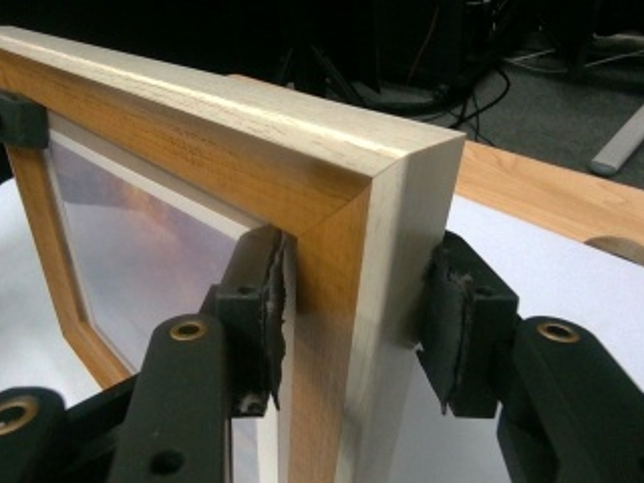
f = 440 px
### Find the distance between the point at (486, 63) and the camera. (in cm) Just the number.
164.2

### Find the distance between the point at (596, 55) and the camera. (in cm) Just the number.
159.0

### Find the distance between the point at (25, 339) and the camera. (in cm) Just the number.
31.4

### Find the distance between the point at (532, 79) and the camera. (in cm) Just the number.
167.9

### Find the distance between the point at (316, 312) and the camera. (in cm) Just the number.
9.0

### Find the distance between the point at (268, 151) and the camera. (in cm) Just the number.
8.8

